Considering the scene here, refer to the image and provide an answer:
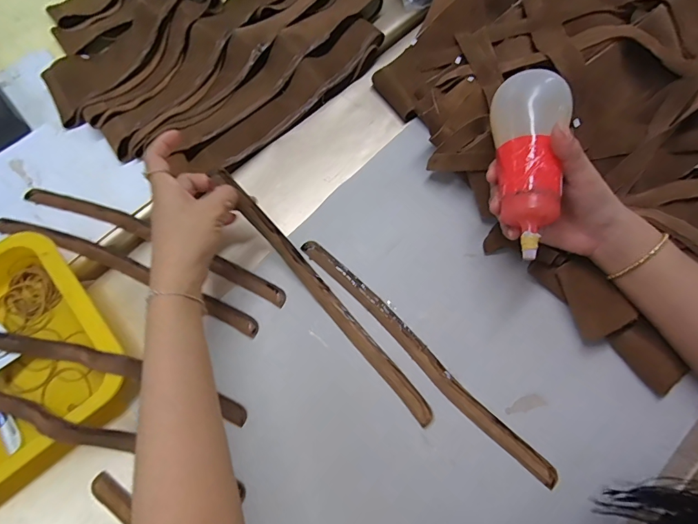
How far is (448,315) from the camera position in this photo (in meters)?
0.416

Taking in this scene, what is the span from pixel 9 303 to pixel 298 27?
0.439 metres

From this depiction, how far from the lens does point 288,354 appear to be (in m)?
0.414

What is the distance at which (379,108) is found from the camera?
49.9cm

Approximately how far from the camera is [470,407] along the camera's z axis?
38.5 cm

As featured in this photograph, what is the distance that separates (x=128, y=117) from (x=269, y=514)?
44.4cm

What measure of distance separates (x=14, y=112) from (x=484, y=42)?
569mm

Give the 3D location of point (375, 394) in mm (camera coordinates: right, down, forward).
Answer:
(26, 127, 396)

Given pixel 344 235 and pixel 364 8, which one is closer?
pixel 344 235

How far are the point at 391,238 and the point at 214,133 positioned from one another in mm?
235

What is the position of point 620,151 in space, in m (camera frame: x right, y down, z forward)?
(0.272, -0.111, 0.414)

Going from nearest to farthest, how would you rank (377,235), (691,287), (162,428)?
1. (162,428)
2. (691,287)
3. (377,235)

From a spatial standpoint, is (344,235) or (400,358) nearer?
(400,358)

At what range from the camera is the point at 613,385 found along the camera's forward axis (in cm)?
38.5

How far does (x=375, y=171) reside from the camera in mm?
476

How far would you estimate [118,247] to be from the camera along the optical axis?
457 millimetres

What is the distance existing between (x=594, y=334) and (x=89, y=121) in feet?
1.932

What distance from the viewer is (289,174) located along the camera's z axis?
1.559 ft

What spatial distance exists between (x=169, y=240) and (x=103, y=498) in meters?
0.252

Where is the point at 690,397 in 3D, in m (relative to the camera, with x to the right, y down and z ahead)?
(0.311, 0.124, 0.378)

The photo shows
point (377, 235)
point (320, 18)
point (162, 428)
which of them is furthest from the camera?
point (320, 18)

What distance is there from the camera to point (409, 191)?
1.538ft

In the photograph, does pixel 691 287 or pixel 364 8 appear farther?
pixel 364 8
